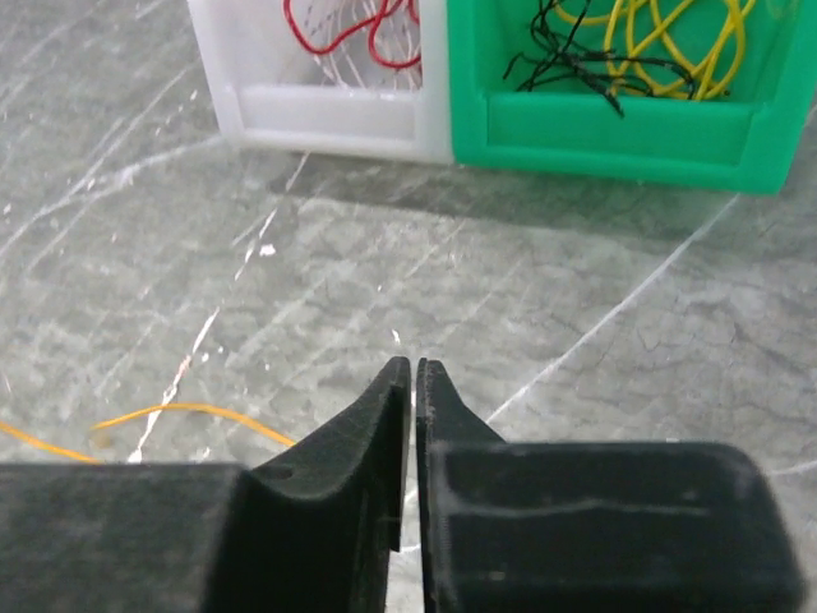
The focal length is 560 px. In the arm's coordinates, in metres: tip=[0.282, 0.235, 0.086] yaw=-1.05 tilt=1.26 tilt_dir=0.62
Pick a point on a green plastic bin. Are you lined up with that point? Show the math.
Green plastic bin: pixel (718, 143)
Where the gripper would land if lowered straight down: (480, 420)
Gap right in the image ~ 0.094 m
Gap up in the image ~ 0.081 m
Image right, in the arm's axes = (cos(yaw), sin(yaw)) = (cos(-1.05), sin(-1.05)) = (0.498, -0.867)
Image up, in the arm's axes = (-sin(yaw), cos(yaw)) = (0.867, 0.498)
Move = gap right * image right + gap up * image up = 0.094 * (0.498, -0.867) + 0.081 * (0.867, 0.498) = (0.117, -0.041) m
Target = tip + move = (0.282, 0.235) + (0.117, -0.041) = (0.399, 0.194) m
Distance to move = sqrt(0.117**2 + (-0.041)**2) = 0.124 m
Lined up (within 0.02 m)? 0.124 >= 0.02, so no
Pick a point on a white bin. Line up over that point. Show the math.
White bin: pixel (333, 105)
Where the gripper would land if lowered straight down: (480, 420)
Gap right in the image ~ -0.051 m
Gap up in the image ~ 0.130 m
Image right, in the arm's axes = (cos(yaw), sin(yaw)) = (cos(-1.05), sin(-1.05)) = (0.498, -0.867)
Image up, in the arm's axes = (-sin(yaw), cos(yaw)) = (0.867, 0.498)
Move = gap right * image right + gap up * image up = -0.051 * (0.498, -0.867) + 0.130 * (0.867, 0.498) = (0.087, 0.109) m
Target = tip + move = (0.282, 0.235) + (0.087, 0.109) = (0.369, 0.344) m
Distance to move = sqrt(0.087**2 + 0.109**2) = 0.139 m
Already lined up (within 0.02 m)? 0.139 >= 0.02, so no
